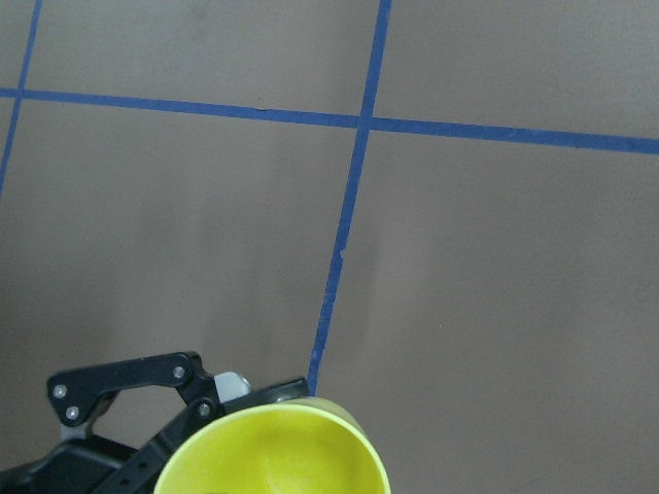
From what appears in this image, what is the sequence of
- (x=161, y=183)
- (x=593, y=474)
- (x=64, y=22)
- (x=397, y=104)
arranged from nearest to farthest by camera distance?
(x=593, y=474) < (x=397, y=104) < (x=161, y=183) < (x=64, y=22)

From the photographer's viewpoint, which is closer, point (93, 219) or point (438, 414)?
point (438, 414)

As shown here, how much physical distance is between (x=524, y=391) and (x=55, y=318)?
0.432 metres

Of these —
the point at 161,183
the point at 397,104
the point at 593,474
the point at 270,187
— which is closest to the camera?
the point at 593,474

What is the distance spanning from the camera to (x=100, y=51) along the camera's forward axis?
0.479 m

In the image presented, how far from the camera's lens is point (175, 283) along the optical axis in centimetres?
42.3

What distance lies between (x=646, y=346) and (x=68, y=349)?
19.00 inches

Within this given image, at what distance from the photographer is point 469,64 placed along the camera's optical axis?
13.68 inches

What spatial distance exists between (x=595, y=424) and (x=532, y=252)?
0.379 feet

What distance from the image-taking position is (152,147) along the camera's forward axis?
1.459ft

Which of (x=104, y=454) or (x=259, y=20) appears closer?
(x=104, y=454)

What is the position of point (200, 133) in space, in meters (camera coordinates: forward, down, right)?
(0.427, -0.101, -0.116)

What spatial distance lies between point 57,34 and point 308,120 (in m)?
0.321

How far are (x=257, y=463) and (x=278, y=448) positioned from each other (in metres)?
0.011

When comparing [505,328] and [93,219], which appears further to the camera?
[93,219]

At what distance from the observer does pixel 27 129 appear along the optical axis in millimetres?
508

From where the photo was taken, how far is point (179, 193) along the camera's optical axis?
0.430 meters

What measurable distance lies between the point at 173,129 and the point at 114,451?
309 mm

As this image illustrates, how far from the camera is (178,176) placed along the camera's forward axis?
0.432 meters

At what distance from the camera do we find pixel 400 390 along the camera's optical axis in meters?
0.346

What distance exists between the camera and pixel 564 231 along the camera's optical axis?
0.316 m

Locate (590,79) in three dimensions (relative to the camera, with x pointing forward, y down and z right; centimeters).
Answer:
(31.8, -11.1, 17.5)

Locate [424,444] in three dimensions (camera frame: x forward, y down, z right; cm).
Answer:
(33.7, 14.1, 6.7)
